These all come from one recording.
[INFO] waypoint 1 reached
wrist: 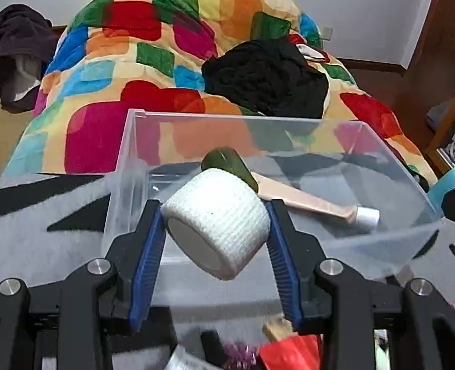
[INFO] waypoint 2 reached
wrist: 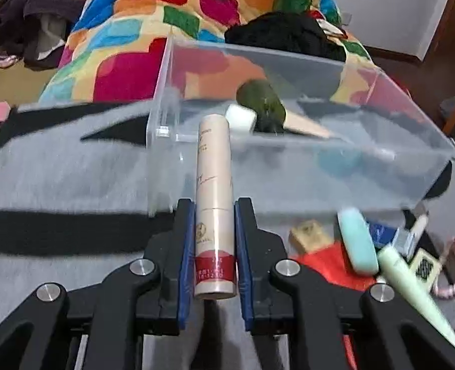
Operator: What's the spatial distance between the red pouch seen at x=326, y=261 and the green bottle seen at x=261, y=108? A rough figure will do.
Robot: about 16 cm
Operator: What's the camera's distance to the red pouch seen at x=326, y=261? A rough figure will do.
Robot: about 20 cm
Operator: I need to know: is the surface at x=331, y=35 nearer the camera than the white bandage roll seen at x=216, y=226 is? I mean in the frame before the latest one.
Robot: no
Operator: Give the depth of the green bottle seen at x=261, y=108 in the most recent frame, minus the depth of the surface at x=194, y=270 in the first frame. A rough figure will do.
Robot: 11 cm
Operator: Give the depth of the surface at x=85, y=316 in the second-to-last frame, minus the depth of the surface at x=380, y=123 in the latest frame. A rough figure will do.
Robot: -27 cm
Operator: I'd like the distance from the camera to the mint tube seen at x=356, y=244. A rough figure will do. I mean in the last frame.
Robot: about 20 cm
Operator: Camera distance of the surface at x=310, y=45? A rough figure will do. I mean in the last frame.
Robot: about 73 cm
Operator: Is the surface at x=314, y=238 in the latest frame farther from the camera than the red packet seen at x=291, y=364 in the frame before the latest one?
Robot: yes
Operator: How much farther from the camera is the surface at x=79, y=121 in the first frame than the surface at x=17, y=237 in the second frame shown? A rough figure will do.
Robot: 27 cm
